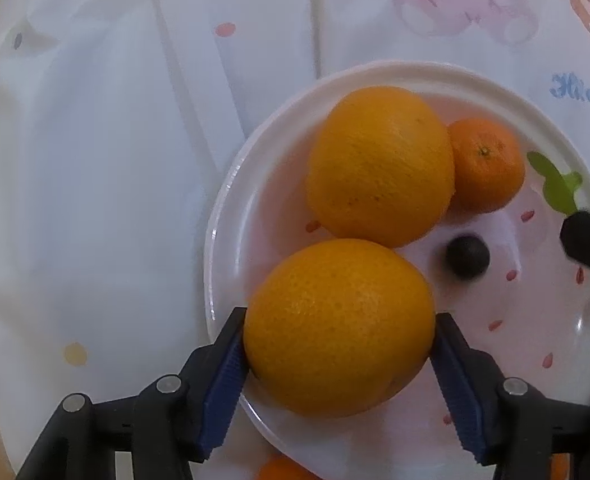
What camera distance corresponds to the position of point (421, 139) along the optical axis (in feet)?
0.331

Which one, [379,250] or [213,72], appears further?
[213,72]

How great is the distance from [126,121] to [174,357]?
0.105m

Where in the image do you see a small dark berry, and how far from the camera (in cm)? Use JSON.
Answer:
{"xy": [467, 257], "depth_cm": 13.8}

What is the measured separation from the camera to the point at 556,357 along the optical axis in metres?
0.129

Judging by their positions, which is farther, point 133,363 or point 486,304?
point 486,304

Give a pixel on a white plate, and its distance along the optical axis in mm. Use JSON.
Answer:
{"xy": [227, 229], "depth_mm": 130}

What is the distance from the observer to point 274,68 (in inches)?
6.02

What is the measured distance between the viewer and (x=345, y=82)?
0.139m

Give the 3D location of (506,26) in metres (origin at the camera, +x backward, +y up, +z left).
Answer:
(-0.159, 0.137, -0.130)

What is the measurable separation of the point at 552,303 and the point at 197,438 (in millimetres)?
170

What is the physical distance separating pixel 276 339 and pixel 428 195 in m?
0.064

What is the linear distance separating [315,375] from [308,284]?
0.080ft

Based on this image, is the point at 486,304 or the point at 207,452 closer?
the point at 207,452

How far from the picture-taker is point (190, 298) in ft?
0.441

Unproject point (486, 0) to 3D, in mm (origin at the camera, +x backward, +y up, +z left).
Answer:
(-162, 160, -121)

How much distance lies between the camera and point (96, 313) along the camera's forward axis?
4.95 inches

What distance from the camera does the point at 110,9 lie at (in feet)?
0.470

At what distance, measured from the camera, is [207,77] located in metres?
0.148

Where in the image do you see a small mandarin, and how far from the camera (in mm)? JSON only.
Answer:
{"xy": [488, 164], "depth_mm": 126}
